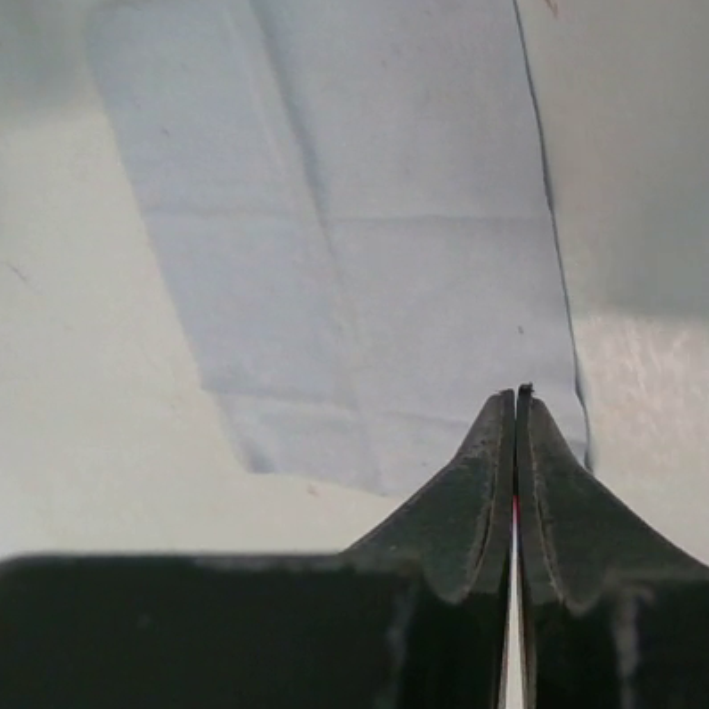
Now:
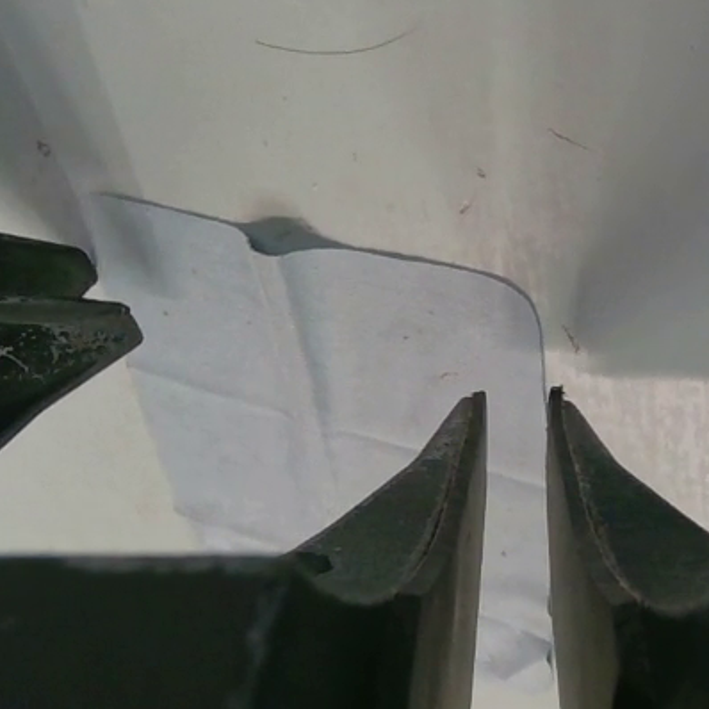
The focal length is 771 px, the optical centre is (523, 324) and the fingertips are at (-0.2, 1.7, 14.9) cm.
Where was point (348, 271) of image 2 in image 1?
[321, 3]
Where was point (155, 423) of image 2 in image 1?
[173, 279]
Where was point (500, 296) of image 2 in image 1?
out of view
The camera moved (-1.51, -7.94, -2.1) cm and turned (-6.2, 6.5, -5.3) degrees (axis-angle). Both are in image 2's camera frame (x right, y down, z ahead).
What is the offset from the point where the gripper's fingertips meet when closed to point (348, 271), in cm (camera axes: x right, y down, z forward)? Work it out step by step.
Match in image 1: (321, 3)
Lens distortion: small
With the camera's turn undone = (321, 3) rotated by (6.2, -6.5, 5.3) degrees = (248, -138)
Parallax in y = -138 - 271 = -409 px
Pixels from centre = -138 - 324 = -462 px
Depth = (focal length × move down - pixels from centre × move ahead) / parallax = (771 × (-7.94) - (-462) × (-2.1)) / (-409) = (-6121.74 - 970.2) / (-409) = -7091.94 / (-409) = 17.3 cm
Right of the camera = (x - centre x) × depth / focal length = (348 - 523) × 17.3 / 771 = -3.9 cm
Down from the camera = (y - centre y) × depth / focal length = (271 - 324) × 17.3 / 771 = -1.2 cm
From the fingertips = (right, down, depth) - fingertips = (-3.9, -1.2, 17.3) - (-0.2, 1.7, 14.9) = (-3.7, -2.9, 2.4) cm
Between the fingers? no
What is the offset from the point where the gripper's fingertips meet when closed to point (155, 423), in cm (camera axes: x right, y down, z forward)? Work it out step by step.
Match in image 1: (173, 279)
Lens distortion: small
With the camera's turn undone = (173, 279) rotated by (6.2, -6.5, 5.3) degrees = (65, 150)
Parallax in y = 150 - 423 = -273 px
Pixels from centre = 150 - 324 = -174 px
Depth = (focal length × move down - pixels from centre × move ahead) / parallax = (771 × (-7.94) - (-174) × (-2.1)) / (-273) = (-6121.74 - 365.4) / (-273) = -6487.14 / (-273) = 23.8 cm
Right of the camera = (x - centre x) × depth / focal length = (155 - 523) × 23.8 / 771 = -11.4 cm
Down from the camera = (y - centre y) × depth / focal length = (423 - 324) × 23.8 / 771 = 3.1 cm
From the fingertips = (right, down, depth) - fingertips = (-11.4, 3.1, 23.8) - (-0.2, 1.7, 14.9) = (-11.2, 1.4, 8.9) cm
Between the fingers? no
